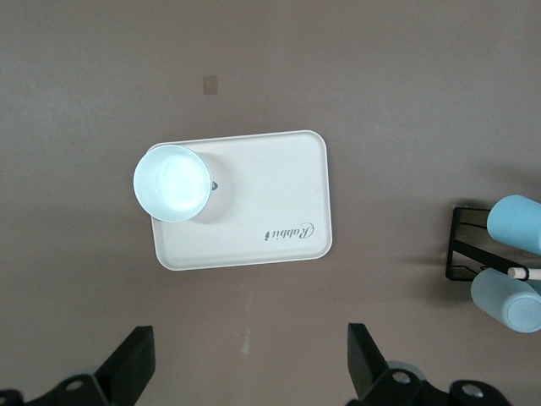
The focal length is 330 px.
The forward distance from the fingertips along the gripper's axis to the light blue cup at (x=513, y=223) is 0.29 metres.
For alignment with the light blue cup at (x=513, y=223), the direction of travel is right.
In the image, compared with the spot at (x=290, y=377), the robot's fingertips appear higher.
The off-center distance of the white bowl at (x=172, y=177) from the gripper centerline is 0.16 metres left.
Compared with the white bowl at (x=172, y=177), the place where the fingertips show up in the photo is lower.
